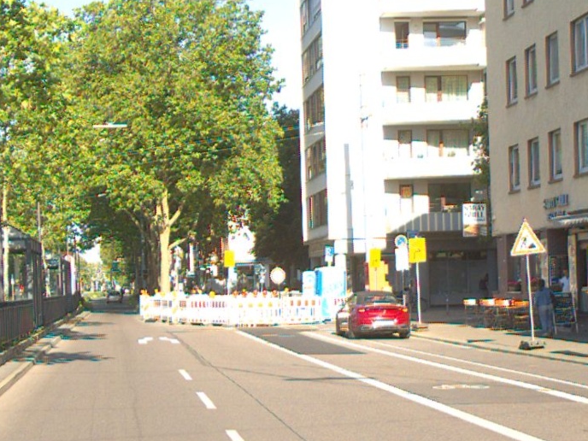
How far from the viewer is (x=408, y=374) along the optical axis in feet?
84.4

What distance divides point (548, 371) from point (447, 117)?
47.6m

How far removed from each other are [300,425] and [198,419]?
1497mm

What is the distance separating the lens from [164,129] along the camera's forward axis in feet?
259

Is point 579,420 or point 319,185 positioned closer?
point 579,420

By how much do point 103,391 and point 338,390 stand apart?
12.2ft

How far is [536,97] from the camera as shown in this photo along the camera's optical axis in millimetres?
42582

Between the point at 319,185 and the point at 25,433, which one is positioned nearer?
the point at 25,433

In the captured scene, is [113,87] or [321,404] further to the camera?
[113,87]

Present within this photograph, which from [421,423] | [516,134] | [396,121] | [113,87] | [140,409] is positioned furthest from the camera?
[113,87]

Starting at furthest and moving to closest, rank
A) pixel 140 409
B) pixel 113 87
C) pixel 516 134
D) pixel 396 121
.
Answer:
pixel 113 87
pixel 396 121
pixel 516 134
pixel 140 409

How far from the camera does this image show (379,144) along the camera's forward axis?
7423 cm

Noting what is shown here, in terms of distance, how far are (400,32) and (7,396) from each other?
59.7 meters

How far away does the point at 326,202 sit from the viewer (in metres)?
73.8

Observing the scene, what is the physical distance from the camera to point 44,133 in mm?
34314

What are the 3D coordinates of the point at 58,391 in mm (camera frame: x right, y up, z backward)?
(-3710, -2572, -21562)

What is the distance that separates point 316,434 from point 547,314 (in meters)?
23.9

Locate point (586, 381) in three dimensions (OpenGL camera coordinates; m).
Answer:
(4.93, -2.59, -23.26)

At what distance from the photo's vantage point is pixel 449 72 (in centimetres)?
7425

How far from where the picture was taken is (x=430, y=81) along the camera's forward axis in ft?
247

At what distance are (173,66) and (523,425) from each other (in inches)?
2467

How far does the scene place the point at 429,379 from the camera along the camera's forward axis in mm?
24536

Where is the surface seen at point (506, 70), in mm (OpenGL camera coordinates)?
(7008, 4700, -45918)
